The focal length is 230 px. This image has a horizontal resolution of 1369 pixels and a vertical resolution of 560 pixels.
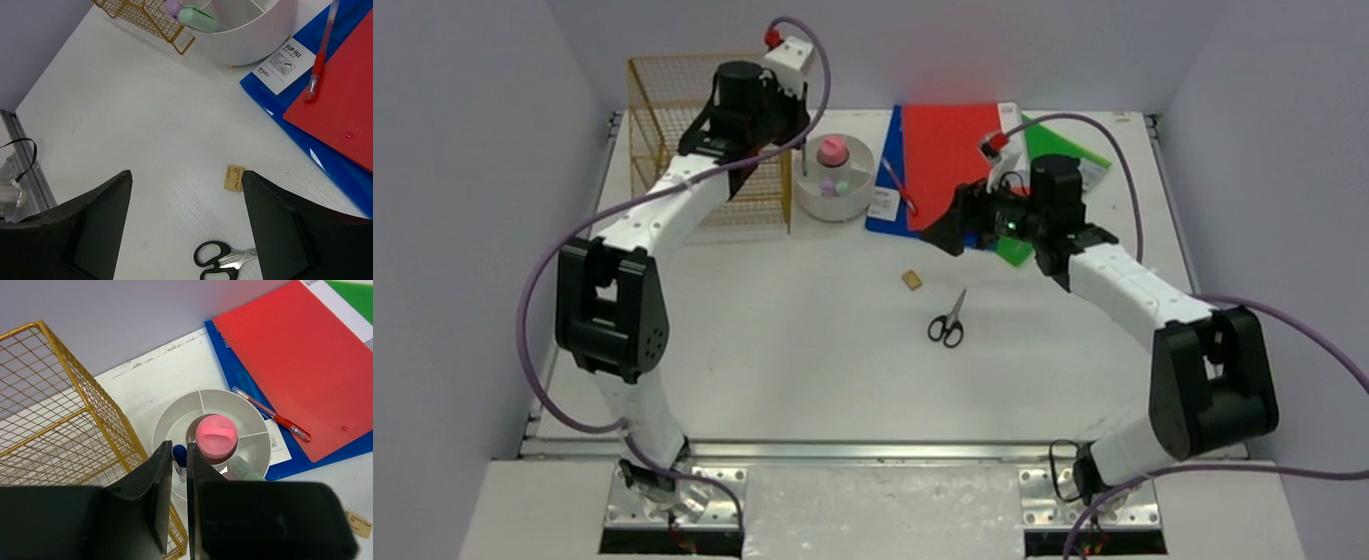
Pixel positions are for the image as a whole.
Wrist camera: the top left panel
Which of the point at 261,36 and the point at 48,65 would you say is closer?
the point at 261,36

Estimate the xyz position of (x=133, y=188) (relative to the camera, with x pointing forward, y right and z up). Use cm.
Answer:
(38.1, -9.4, -7.8)

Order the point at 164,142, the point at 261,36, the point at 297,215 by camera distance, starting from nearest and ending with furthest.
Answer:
the point at 297,215 → the point at 261,36 → the point at 164,142

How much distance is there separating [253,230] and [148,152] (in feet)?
0.927

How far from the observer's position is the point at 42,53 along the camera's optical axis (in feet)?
2.093

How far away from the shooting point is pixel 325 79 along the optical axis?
282mm

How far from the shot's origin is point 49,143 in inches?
20.59

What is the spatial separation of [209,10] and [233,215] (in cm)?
26.8

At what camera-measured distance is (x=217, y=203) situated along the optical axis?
0.311 metres

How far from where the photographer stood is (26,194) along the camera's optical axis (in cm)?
48.9

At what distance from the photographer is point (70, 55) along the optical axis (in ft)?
1.924

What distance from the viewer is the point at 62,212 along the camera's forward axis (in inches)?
3.21

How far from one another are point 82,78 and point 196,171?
37.9 cm

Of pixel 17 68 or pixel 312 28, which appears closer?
pixel 312 28

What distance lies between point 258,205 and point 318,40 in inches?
11.15

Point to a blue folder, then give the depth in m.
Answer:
(274,106), 0.306 m

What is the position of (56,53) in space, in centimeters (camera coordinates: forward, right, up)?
(65.9, -38.7, 25.8)

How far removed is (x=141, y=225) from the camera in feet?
1.163
